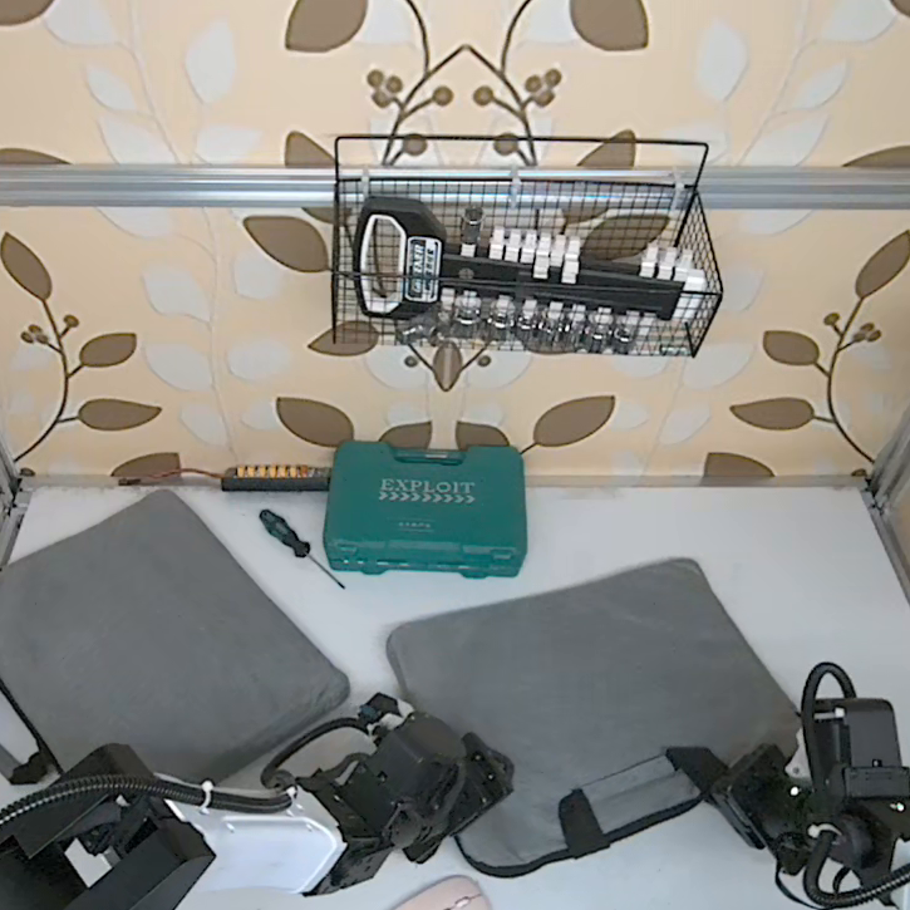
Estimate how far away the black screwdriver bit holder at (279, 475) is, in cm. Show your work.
Physical size ≈ 14.2 cm
Edges: (225, 475), (333, 475)
Size in the image = 333 - 225 = 108 px
Focal length ≈ 920 px
Distance = focal length * physical size / size in the image = 920 * 14.2 / 108 = 121.0 cm
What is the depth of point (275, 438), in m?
1.216
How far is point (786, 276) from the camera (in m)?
1.034
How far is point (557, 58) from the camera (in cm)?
86.0
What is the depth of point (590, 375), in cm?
115.0
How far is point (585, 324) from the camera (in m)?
0.895
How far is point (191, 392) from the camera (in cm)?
116.0
